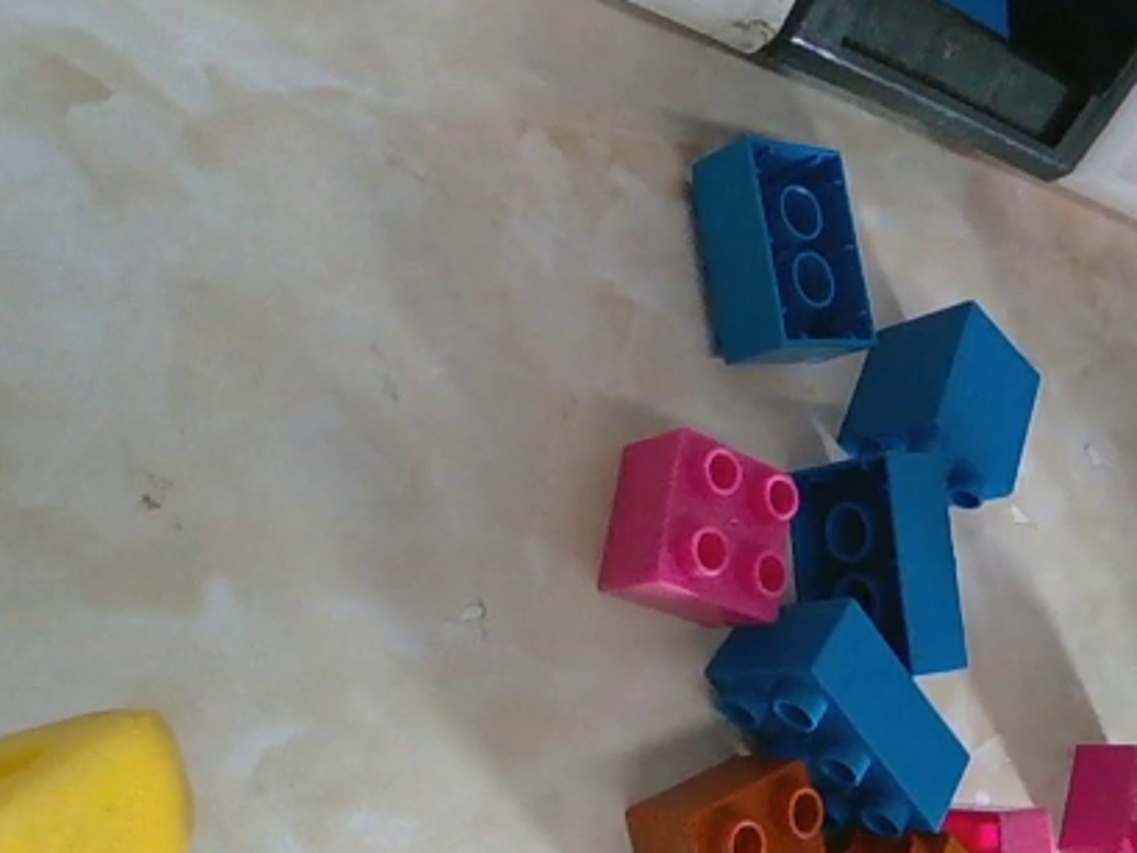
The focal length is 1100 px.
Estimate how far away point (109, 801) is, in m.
0.083
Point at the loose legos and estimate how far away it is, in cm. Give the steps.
Pixel: (838, 620)
Opposite edges: (767, 627), (918, 833)
Span in the image = √((918 - 767)² + (833 - 627)²) = 255 px
Actual span ≈ 5.2 cm
Distance from the camera = focal length × actual span / span in the image = 1100 × 5.2 / 255 = 22.4 cm
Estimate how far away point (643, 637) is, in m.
0.221
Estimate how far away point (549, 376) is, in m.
0.220
